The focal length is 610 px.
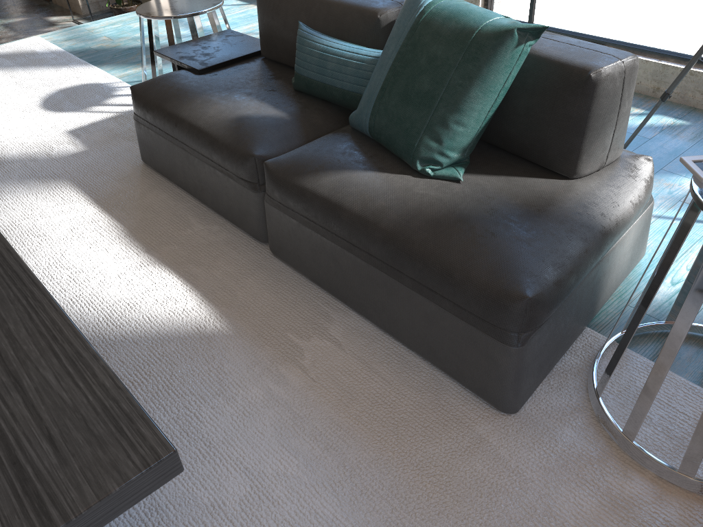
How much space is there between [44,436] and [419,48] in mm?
1345

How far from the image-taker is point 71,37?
4.51 meters

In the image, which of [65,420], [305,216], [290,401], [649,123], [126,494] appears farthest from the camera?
[649,123]

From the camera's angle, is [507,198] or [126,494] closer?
[126,494]

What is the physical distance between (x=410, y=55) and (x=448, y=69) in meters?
0.15

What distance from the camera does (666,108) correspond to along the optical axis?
9.56 feet

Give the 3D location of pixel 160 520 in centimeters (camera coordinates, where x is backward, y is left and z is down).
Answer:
(-135, 42, 57)

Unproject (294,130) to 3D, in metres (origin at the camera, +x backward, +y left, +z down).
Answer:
(-2.12, 0.20, -0.46)

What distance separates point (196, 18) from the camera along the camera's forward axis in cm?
342

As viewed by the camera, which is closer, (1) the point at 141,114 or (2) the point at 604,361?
(2) the point at 604,361

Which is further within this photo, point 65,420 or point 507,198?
point 507,198

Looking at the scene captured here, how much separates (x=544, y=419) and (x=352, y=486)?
0.51 m

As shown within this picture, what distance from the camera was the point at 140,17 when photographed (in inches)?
122

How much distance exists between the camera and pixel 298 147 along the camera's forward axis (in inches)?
82.3

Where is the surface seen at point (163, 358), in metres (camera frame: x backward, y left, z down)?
(-1.75, 0.54, 0.27)

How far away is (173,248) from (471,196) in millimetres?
1127

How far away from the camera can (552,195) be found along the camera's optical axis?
1.64 metres

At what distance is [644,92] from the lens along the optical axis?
3.06 meters

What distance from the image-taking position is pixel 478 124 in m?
1.69

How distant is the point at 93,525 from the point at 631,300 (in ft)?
5.11

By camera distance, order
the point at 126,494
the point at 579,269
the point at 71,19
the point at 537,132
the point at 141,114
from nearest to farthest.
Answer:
the point at 126,494 < the point at 579,269 < the point at 537,132 < the point at 141,114 < the point at 71,19

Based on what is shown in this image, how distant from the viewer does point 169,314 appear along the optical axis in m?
1.90

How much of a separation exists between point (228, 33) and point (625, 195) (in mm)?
2107
